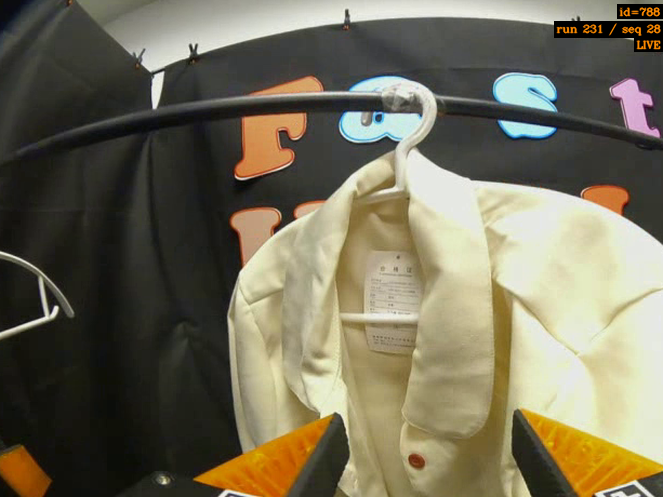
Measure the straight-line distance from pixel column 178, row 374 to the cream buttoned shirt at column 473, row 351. 109.3 cm.
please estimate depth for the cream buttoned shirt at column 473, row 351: 18.6 cm.
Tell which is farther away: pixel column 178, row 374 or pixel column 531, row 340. Pixel column 178, row 374.
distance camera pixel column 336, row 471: 11.7 cm.
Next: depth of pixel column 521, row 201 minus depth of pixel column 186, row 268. -95.2 cm.
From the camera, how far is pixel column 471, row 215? 19.6 cm.
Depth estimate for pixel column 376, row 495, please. 23.5 cm.
